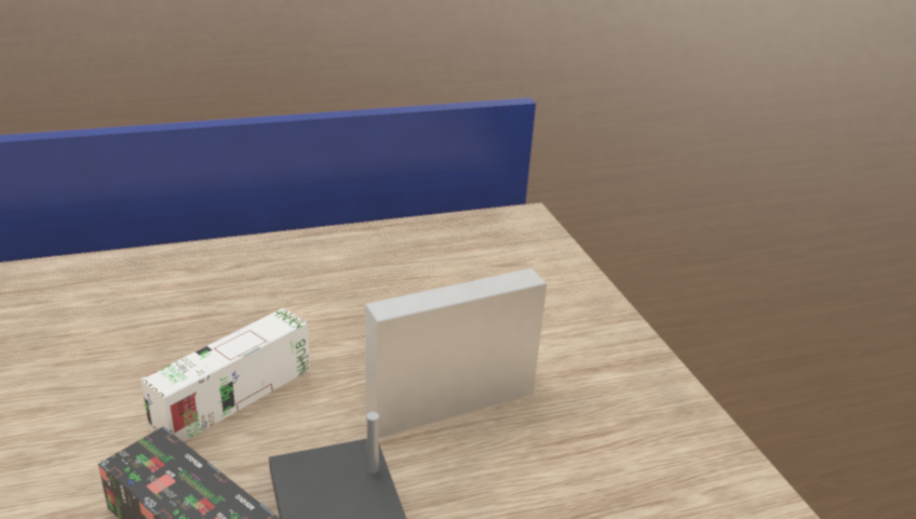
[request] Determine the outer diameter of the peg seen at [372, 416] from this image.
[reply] 0.9 cm
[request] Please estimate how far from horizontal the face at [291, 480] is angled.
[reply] 0°
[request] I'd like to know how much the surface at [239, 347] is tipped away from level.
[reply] 0°
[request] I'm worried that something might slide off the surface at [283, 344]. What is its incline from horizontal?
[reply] 90°
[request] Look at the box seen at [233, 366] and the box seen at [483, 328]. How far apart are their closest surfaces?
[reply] 8.5 cm
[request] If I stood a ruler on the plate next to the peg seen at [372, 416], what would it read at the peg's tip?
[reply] 5.4 cm
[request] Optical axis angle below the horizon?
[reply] 31°
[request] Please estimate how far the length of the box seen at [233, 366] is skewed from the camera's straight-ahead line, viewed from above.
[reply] 40°
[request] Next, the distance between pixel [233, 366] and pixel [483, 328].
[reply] 20.9 cm
